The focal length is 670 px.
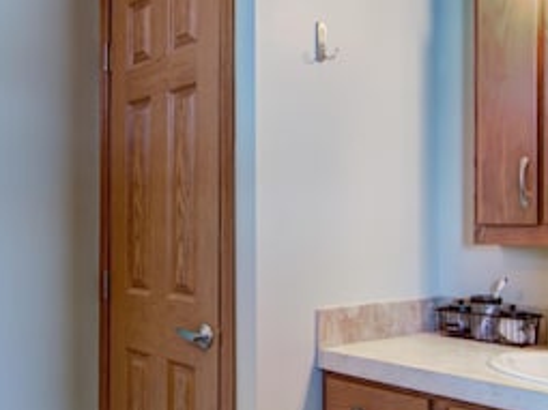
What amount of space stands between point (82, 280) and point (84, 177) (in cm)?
35

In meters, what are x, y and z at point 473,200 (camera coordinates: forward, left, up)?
(2.10, -0.61, 0.01)

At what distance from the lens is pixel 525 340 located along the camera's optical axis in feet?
6.14

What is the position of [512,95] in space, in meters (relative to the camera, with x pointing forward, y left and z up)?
(1.96, -0.67, 0.31)

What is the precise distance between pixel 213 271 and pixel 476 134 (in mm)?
904

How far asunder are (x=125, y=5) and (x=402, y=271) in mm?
1242

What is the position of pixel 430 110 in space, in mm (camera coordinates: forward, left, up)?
(2185, -494, 299)

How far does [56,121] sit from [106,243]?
0.44 m

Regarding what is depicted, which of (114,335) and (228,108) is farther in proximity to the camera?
(114,335)

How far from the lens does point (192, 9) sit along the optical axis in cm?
190

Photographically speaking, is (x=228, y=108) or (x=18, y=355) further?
(x=18, y=355)

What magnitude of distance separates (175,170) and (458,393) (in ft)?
3.22

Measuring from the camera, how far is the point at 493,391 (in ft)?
4.79

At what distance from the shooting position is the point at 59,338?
218cm

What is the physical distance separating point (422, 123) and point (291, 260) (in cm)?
71

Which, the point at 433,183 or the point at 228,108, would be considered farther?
the point at 433,183

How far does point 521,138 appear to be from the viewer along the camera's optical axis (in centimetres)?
194

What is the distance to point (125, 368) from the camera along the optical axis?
2156 millimetres

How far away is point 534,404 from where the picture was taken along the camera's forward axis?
140 centimetres

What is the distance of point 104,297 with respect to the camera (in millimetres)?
2250

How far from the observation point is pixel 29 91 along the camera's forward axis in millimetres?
2135
